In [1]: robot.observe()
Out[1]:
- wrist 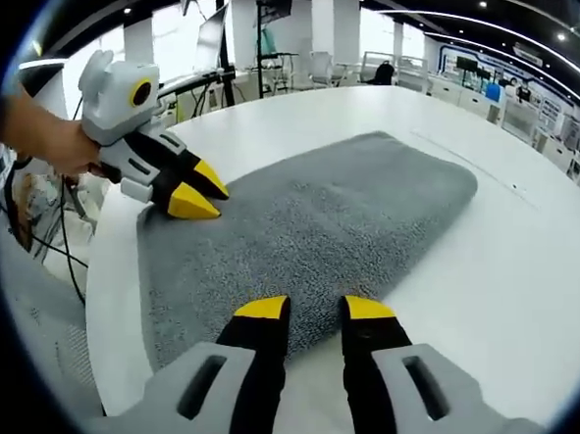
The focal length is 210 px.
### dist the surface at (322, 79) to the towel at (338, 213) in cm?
326.2

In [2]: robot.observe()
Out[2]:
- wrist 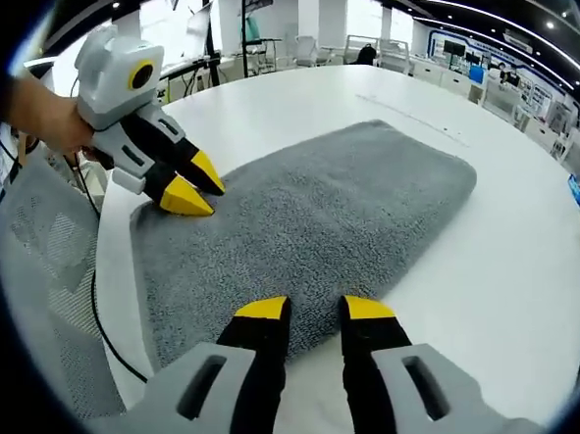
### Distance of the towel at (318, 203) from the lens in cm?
17.1

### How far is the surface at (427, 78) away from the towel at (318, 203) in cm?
277.1

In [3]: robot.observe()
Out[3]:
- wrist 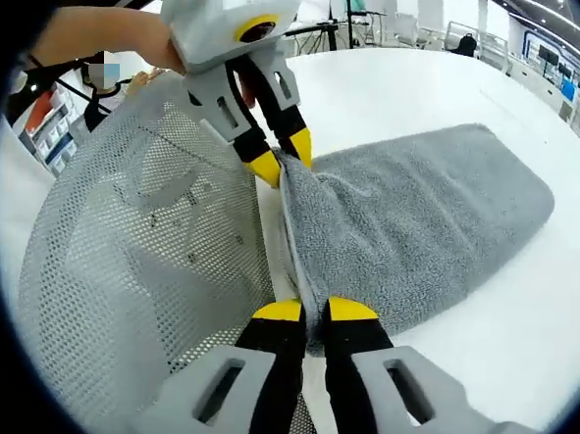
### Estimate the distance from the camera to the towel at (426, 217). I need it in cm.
14.8

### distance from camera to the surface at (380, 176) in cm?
18.0

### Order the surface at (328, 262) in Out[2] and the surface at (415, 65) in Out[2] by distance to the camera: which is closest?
surface at (328, 262) in Out[2]

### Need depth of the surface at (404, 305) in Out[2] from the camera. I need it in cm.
12.0

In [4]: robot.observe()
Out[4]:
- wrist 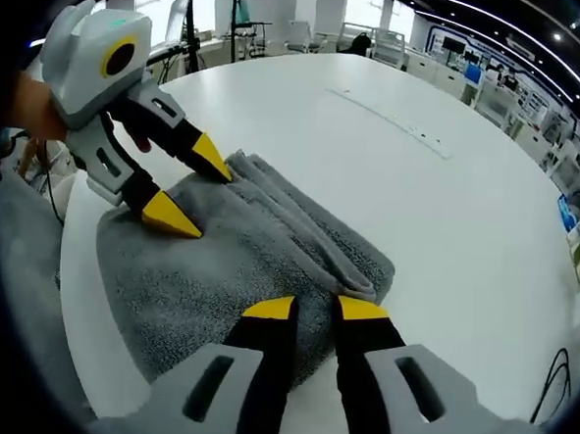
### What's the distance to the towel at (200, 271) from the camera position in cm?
12.3

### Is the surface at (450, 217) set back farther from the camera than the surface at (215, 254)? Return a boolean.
true

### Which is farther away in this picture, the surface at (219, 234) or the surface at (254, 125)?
surface at (254, 125)

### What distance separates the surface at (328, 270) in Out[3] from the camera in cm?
13.2

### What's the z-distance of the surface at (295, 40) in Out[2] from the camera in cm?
260.5

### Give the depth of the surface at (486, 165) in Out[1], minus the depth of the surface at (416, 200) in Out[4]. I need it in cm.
4.2

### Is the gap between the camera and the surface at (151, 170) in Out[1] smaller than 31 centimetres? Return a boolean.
true

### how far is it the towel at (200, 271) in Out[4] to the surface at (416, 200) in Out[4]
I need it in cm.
21.6

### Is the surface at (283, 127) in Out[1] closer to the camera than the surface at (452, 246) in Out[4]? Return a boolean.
false

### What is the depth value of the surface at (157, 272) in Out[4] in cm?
11.9

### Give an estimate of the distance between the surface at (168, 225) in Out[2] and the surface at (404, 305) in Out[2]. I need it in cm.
20.0

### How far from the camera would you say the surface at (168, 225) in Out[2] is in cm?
16.3

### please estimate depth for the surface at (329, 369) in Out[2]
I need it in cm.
10.0

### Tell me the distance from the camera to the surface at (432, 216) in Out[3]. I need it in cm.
14.8

